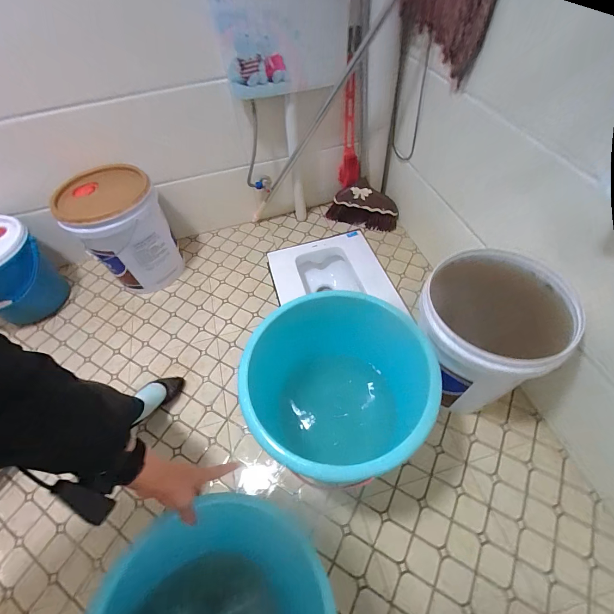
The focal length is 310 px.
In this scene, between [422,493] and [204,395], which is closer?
[422,493]

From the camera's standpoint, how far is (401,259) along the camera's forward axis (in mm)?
1318

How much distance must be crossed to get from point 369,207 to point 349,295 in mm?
792

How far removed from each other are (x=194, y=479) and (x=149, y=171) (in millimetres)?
1150

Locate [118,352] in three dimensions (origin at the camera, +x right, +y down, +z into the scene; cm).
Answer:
(-68.1, 16.4, 112.3)

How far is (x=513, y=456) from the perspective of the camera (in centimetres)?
82.6

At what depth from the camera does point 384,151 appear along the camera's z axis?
1.594 metres

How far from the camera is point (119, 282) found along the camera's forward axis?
1.309 m

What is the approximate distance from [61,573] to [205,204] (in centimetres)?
144.0

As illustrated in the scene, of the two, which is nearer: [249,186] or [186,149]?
[186,149]

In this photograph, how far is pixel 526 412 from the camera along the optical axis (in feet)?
2.925

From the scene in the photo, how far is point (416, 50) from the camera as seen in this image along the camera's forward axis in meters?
1.044

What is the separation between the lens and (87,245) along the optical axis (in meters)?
1.054

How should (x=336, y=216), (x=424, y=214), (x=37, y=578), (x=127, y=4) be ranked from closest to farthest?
(x=127, y=4)
(x=37, y=578)
(x=424, y=214)
(x=336, y=216)

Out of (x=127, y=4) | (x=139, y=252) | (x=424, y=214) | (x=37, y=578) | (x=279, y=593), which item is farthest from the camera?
(x=424, y=214)

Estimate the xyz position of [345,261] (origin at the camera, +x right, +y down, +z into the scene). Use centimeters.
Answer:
(17.6, -20.6, 140.6)

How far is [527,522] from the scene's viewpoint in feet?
2.431

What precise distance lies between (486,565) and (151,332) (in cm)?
119.9

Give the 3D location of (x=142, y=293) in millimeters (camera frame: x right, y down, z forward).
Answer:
(-680, -55, 1284)

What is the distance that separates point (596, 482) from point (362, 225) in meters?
1.135

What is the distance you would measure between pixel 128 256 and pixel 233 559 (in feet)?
3.188

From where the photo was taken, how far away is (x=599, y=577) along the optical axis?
0.679m

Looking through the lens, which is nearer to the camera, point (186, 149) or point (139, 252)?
point (139, 252)
